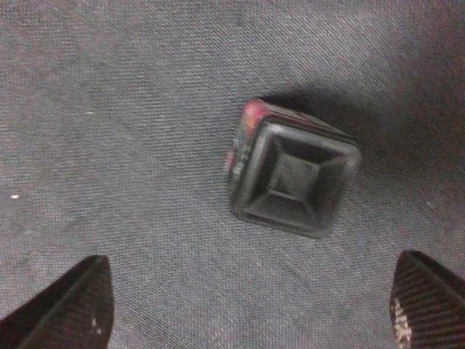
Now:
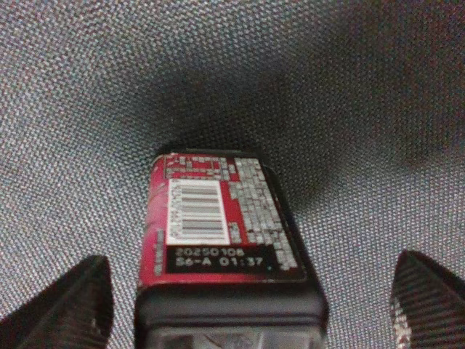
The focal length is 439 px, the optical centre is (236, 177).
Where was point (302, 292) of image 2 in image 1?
[349, 138]
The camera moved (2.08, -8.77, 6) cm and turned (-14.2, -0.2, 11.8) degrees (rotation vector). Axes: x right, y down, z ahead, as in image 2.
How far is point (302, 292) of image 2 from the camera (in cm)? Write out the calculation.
In image 1: (349, 138)
Lens distortion: small
With the camera's turn undone = (349, 138) rotated by (14.2, 0.2, -11.8) degrees = (335, 0)
Parallax in y = 0 − 292 = -292 px
Pixels from centre = 0 − 177 = -177 px
Depth = (focal length × move down − pixels from centre × move ahead) / parallax = (439 × (-8.77) − (-177) × 6) / (-292) = (-3850.03 − (-1062)) / (-292) = -2788.03 / (-292) = 9.5 cm
